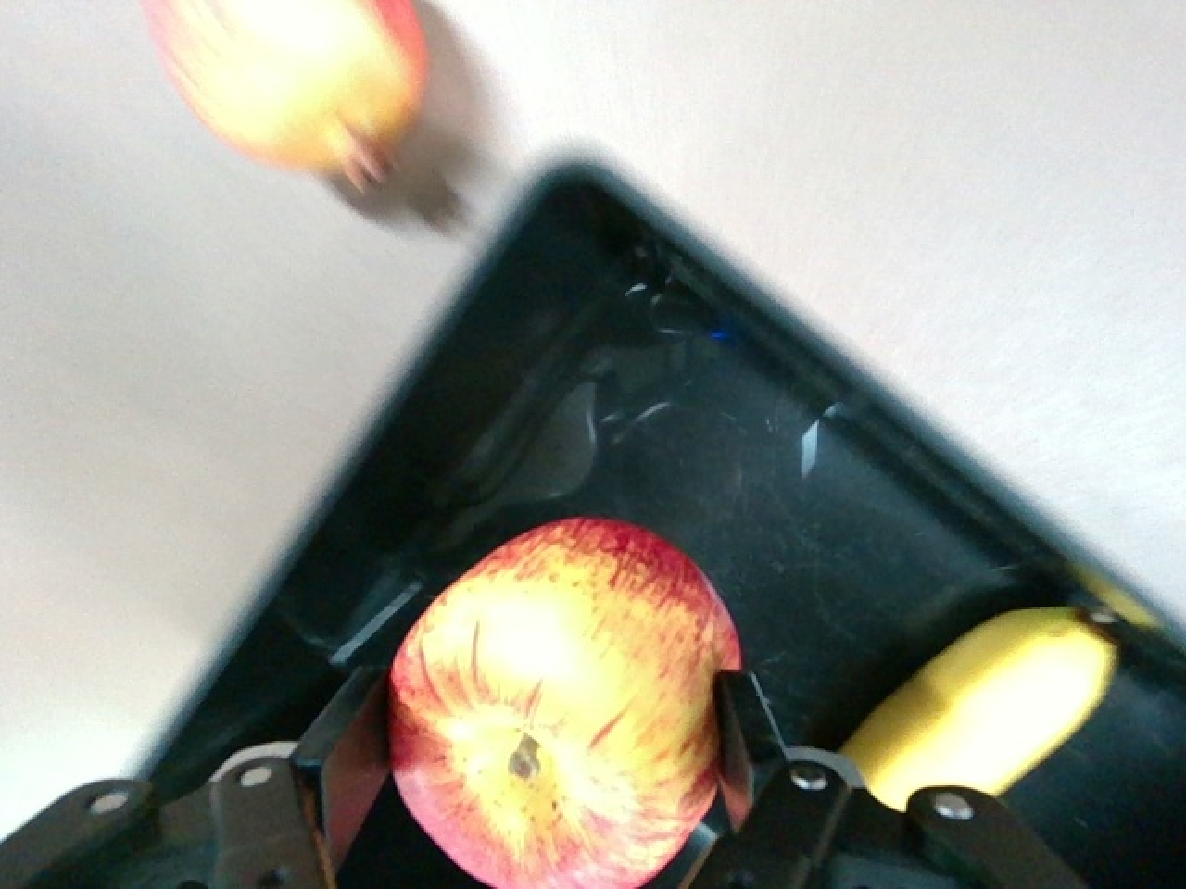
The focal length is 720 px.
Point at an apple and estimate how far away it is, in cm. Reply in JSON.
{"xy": [556, 704], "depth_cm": 13.0}
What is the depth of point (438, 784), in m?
0.14
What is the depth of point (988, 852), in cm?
9.3
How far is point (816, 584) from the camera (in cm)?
26.3
